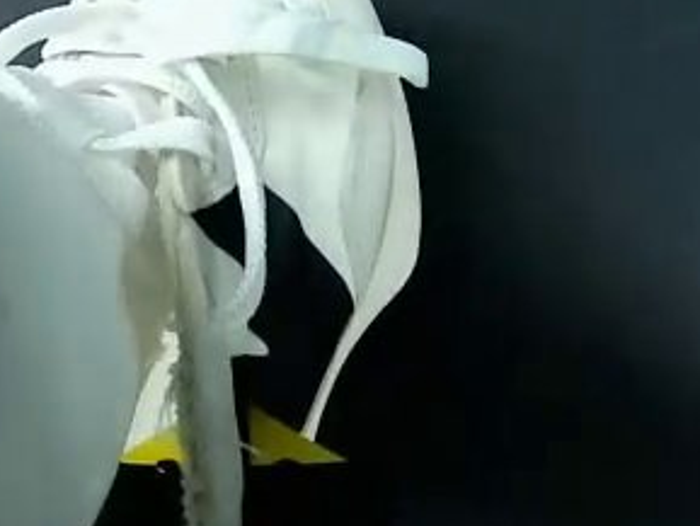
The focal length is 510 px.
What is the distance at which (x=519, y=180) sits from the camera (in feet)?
0.700

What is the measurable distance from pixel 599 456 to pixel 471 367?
0.268 ft

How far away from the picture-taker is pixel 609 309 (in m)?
0.208

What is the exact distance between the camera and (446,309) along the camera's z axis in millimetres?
217

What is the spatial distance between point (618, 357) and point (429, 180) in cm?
11.9

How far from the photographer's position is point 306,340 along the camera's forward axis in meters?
0.204

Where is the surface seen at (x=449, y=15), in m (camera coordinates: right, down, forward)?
(0.052, -0.113, 0.216)

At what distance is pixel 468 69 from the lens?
0.215 m

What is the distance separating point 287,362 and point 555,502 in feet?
0.481

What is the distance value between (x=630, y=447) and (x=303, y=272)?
17.7cm

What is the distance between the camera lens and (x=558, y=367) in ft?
0.690

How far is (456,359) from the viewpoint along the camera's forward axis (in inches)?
8.50

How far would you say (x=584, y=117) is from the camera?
0.209 meters

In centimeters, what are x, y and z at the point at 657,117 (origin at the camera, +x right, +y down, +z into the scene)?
(15.2, -6.3, 20.5)

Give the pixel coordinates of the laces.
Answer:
(219,149)
